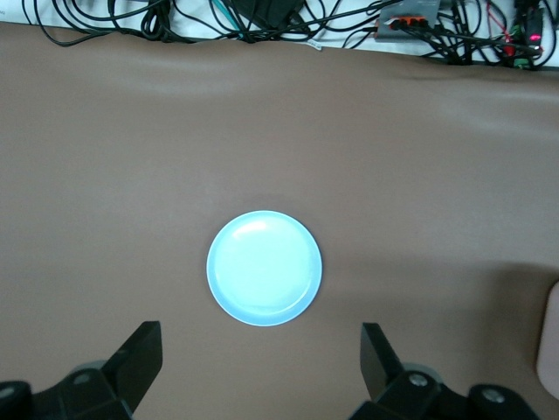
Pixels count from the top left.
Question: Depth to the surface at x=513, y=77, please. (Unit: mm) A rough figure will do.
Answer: Roughly 572 millimetres.

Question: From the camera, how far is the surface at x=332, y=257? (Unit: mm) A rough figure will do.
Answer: Roughly 563 millimetres.

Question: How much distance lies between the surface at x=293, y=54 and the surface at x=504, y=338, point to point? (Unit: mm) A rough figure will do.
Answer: Roughly 589 millimetres.

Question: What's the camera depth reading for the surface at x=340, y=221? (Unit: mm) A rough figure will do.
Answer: Roughly 566 millimetres.

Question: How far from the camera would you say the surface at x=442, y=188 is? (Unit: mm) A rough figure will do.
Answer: Roughly 564 millimetres.

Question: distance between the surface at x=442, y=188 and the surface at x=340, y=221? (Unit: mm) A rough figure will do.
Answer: Roughly 180 millimetres.

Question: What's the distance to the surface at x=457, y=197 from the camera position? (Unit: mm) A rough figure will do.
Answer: Roughly 562 millimetres.

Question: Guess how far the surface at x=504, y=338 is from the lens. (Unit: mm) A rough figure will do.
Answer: Roughly 547 millimetres.

